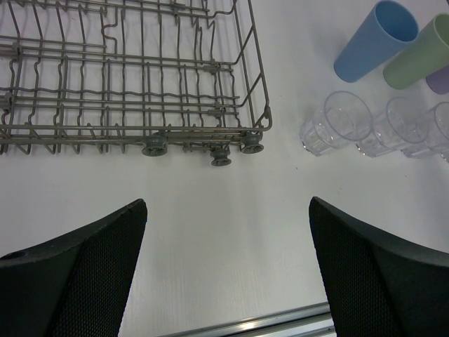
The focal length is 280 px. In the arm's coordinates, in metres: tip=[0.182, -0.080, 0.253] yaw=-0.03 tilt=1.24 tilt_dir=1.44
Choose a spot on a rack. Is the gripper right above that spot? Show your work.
Rack: pixel (108, 75)
Where the gripper would land: (181, 242)
Gap right in the image ≈ -0.123 m
Gap up in the image ≈ 0.242 m
Image right, in the arm's axes = (cos(yaw), sin(yaw)) = (cos(-0.03), sin(-0.03)) = (1.000, -0.030)
Image up, in the arm's axes = (-sin(yaw), cos(yaw)) = (0.030, 1.000)
Move = gap right * image right + gap up * image up = -0.123 * (1.000, -0.030) + 0.242 * (0.030, 1.000) = (-0.116, 0.246) m
Target = tip + move = (0.182, -0.080) + (-0.116, 0.246) = (0.066, 0.166) m
Length of the move = sqrt((-0.116)^2 + 0.246^2) = 0.272 m
Lined up (within 0.02 m)? 0.272 >= 0.02, so no
